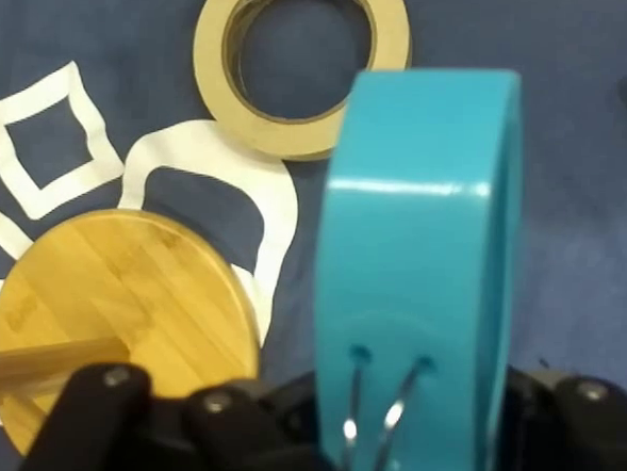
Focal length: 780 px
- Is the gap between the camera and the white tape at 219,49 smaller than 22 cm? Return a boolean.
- False
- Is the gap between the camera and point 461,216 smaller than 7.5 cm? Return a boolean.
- False
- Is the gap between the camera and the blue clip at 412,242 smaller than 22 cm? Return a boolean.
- True
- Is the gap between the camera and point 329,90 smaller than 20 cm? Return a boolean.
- False
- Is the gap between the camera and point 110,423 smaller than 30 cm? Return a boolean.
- True
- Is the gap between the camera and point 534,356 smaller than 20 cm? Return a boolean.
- False
